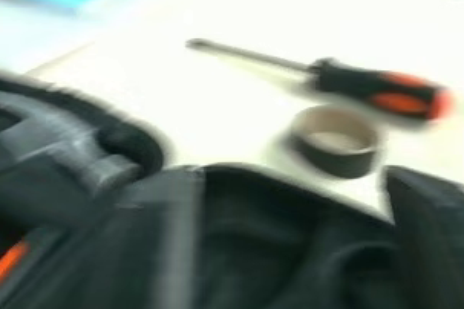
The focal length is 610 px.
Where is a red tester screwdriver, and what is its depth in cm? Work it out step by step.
Pixel: (400, 94)
Endpoints: (213, 41), (447, 108)
Apparent size = √((447 - 213)² + (108 - 41)²) = 243 px
Actual size ≈ 16.4 cm
Distance = focal length × actual size / apparent size = 610 × 16.4 / 243 = 41.2 cm
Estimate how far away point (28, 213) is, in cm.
23.0
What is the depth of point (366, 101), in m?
0.387
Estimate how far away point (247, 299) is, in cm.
21.9
